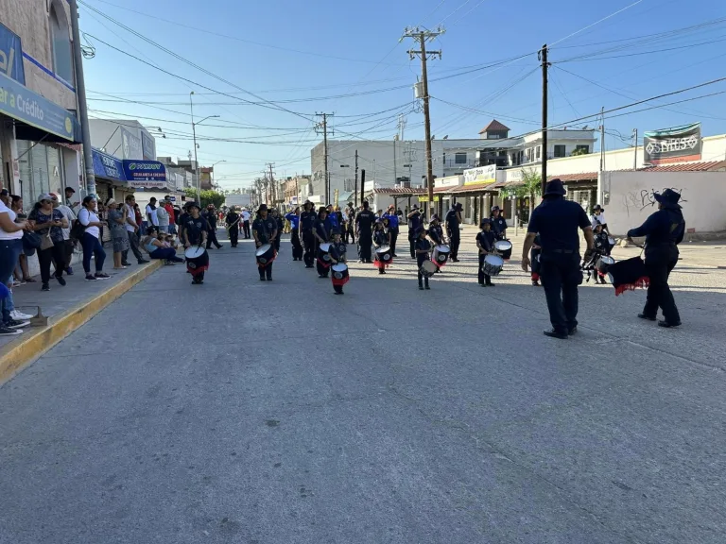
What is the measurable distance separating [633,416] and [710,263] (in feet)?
43.4

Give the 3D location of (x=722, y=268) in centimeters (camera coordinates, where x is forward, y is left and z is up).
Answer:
(1406, -897, 8)

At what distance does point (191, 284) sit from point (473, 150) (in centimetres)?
6505

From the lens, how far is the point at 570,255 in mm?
6539

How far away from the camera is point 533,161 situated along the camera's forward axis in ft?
170

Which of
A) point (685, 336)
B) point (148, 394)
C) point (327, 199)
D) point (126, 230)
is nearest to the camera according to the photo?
point (148, 394)

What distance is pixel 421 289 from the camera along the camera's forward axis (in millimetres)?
10703

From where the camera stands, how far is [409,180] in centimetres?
7312

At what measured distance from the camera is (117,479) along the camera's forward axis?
3.35 meters

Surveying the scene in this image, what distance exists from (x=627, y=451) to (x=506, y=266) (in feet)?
37.0

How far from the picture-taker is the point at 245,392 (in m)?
4.84

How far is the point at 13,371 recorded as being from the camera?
18.2 feet

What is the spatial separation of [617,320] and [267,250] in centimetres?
705

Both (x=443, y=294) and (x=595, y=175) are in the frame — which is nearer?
(x=443, y=294)

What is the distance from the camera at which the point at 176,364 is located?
578 cm

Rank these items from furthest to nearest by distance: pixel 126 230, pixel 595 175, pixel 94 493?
pixel 595 175 → pixel 126 230 → pixel 94 493

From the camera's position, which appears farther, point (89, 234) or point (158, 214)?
point (158, 214)

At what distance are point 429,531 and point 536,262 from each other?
24.0 feet

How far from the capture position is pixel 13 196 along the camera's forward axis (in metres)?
10.0

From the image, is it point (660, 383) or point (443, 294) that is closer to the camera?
point (660, 383)

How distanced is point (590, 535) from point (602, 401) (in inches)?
76.2

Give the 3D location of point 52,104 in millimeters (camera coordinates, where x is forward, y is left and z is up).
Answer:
(10977, 6045, 3266)

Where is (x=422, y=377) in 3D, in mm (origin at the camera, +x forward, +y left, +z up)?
(5188, -544, -970)
